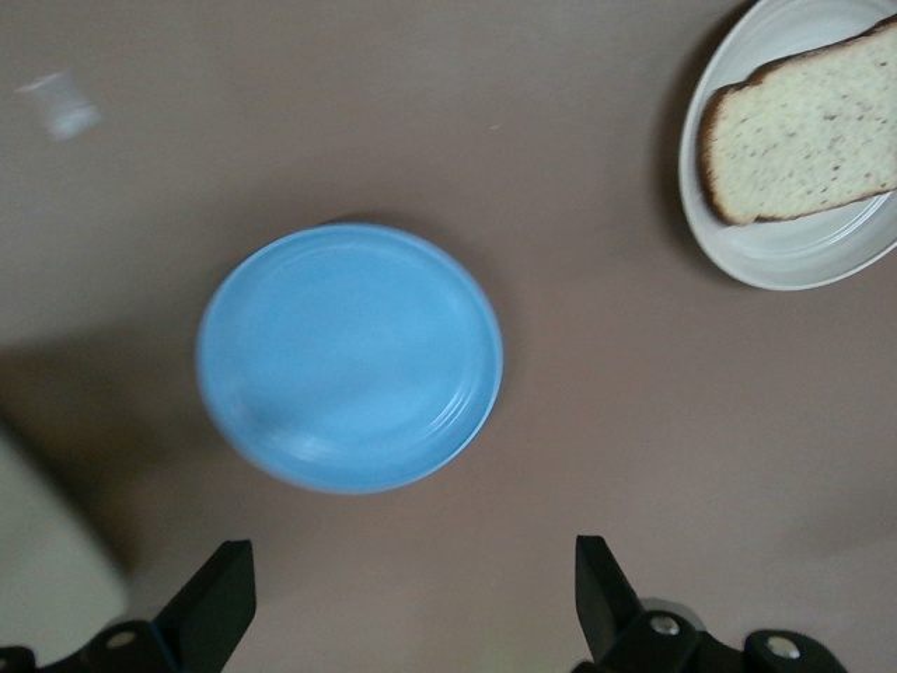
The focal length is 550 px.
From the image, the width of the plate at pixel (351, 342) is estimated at 20.1 centimeters.
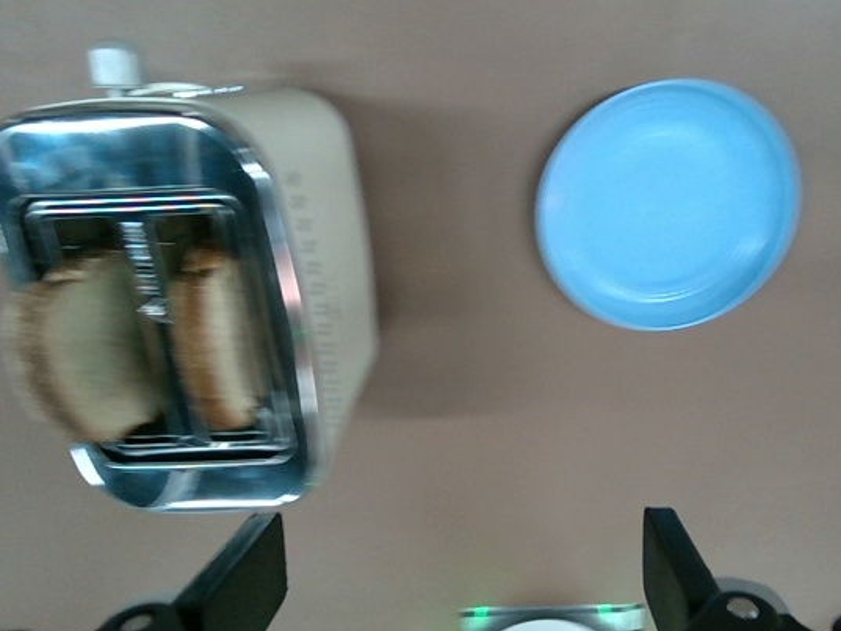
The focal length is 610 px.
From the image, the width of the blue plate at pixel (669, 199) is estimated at 20.4 centimeters.
